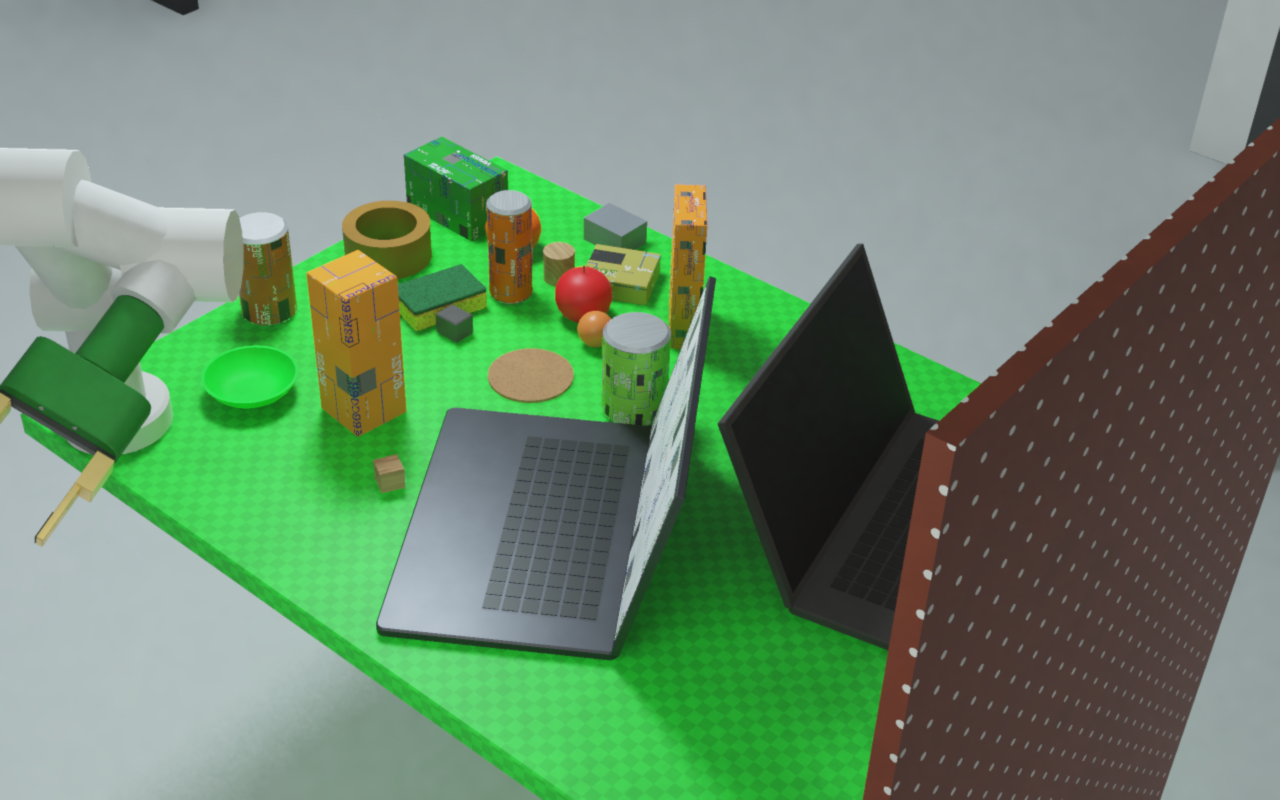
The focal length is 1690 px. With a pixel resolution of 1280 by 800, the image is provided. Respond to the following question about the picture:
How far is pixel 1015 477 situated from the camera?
108.0 centimetres

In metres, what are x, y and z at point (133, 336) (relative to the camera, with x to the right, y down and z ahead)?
(-0.464, -0.058, 1.548)

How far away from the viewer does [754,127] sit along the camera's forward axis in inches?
151.04

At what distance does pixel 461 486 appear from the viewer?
1772 millimetres

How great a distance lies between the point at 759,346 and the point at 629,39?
7.613 feet

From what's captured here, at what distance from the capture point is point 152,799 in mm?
2313

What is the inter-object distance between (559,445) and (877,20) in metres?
2.749

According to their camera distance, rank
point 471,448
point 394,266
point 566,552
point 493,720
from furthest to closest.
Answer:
1. point 394,266
2. point 471,448
3. point 566,552
4. point 493,720

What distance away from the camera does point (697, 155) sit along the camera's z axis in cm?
373.0

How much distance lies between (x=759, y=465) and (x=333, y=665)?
1.124 metres

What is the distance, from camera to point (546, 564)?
5.520ft

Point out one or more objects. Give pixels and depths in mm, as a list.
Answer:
- ball [592, 328]: 1963 mm
- can [267, 271]: 1955 mm

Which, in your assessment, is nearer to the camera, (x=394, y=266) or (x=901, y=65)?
(x=394, y=266)

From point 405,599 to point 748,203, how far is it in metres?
2.082

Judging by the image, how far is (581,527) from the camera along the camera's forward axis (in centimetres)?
172.7

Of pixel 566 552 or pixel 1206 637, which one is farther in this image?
pixel 1206 637

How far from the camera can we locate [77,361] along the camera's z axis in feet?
4.983

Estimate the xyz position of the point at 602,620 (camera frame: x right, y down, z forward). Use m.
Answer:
(-0.036, 0.212, 1.625)
